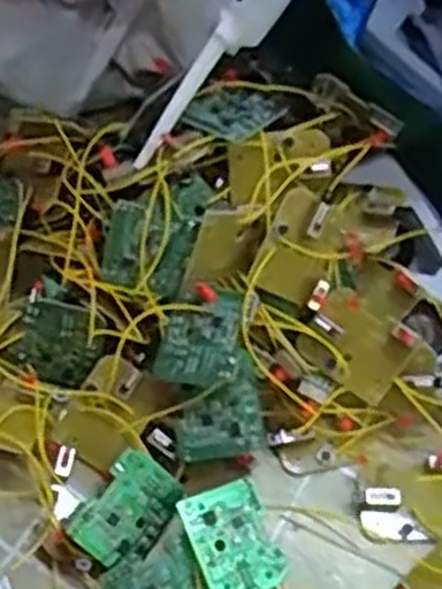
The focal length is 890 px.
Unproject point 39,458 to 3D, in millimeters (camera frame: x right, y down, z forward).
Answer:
(-70, 64, 341)

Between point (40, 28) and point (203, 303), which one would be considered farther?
point (40, 28)

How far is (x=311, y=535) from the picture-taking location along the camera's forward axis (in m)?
0.35

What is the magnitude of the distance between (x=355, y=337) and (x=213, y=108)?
11.1cm

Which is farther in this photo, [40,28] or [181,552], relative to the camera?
[40,28]

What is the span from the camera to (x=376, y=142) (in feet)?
1.22

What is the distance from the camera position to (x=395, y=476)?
14.19 inches

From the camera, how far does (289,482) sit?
1.178 ft

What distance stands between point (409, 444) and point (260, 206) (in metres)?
0.12

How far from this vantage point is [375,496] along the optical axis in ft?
1.15

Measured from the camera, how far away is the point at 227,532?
1.084 feet

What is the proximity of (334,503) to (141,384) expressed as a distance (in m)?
0.09

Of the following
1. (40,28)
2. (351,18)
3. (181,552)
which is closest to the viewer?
(181,552)

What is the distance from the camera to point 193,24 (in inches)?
14.19

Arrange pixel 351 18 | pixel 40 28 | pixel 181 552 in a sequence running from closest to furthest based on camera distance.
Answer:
pixel 181 552 < pixel 351 18 < pixel 40 28

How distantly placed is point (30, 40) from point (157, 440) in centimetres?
22.0

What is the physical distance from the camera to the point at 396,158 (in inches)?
15.71

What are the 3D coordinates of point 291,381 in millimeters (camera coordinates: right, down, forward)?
(28, 35, 352)

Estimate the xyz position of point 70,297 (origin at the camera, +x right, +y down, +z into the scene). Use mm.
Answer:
(-60, 1, 357)

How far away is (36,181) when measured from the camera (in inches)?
15.35

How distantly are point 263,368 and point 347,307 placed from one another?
4.4cm

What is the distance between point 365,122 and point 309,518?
0.17 meters
